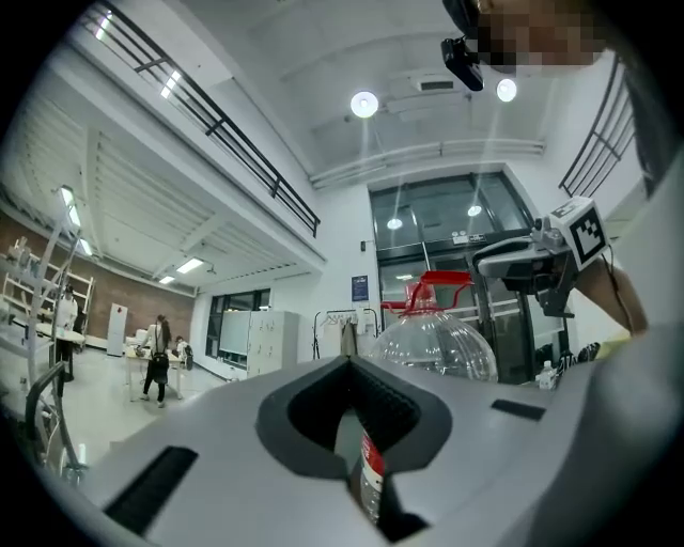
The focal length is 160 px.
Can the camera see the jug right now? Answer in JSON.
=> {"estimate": true}
